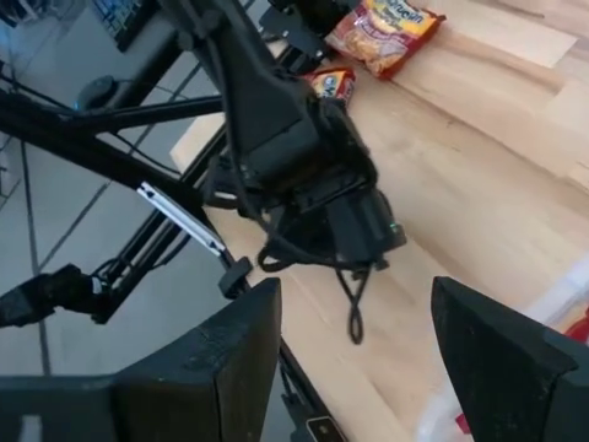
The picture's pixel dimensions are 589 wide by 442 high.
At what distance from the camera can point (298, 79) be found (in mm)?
284

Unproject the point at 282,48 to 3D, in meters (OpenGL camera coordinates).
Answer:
(-0.018, 0.296, -0.686)

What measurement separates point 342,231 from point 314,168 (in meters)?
0.058

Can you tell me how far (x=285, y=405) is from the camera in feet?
1.366

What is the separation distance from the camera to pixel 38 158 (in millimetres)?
3796

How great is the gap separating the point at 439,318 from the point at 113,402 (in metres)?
0.082

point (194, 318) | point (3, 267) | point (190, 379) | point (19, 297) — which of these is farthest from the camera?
point (3, 267)

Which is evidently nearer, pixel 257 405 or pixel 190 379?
pixel 190 379

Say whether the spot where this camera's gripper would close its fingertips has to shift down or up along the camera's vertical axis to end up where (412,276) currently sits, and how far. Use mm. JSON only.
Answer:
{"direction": "down", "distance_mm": 41}

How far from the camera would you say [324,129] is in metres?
0.280

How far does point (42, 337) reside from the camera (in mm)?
2618

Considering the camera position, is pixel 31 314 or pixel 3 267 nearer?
pixel 31 314

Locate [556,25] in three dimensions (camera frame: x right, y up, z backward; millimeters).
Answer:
(289, 216, -416)

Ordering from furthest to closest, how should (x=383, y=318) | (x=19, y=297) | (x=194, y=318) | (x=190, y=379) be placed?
(x=194, y=318) > (x=19, y=297) > (x=383, y=318) > (x=190, y=379)

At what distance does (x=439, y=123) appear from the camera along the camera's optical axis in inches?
18.20

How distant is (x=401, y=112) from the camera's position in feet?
1.646

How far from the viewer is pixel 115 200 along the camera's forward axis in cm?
264.3

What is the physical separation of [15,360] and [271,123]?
3192mm

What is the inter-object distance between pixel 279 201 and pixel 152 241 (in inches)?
17.80

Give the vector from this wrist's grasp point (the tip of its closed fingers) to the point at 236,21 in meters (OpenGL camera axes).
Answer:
(-0.057, 0.152, -0.161)

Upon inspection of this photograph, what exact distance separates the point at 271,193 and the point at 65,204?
10.662 feet

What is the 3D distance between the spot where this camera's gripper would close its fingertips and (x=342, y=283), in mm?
360

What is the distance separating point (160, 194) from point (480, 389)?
585 millimetres

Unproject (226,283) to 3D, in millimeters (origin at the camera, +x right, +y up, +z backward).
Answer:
(-94, -87, -569)

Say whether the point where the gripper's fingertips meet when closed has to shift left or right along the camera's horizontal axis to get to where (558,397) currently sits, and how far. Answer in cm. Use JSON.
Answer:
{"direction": "right", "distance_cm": 2.1}

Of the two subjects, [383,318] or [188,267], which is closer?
[383,318]

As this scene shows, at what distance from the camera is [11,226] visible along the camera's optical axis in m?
3.586
